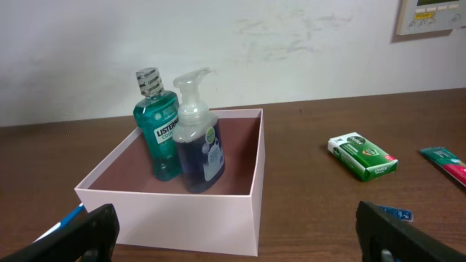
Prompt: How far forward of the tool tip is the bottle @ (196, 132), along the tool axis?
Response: Only counting the approach direction, the bottle @ (196, 132) is forward of the fingertip plane by 21.9 cm.

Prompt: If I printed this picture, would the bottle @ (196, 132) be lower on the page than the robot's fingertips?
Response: No.

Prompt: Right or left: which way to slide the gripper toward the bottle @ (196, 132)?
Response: Compared with the jaws, the bottle @ (196, 132) is off to the left.

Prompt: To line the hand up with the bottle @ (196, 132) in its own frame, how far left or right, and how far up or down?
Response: The sideways and vertical offset from the gripper's axis to the bottle @ (196, 132) is 4.8 cm left and 6.5 cm down.

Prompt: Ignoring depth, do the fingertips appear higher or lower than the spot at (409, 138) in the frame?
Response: The fingertips are lower in the frame.

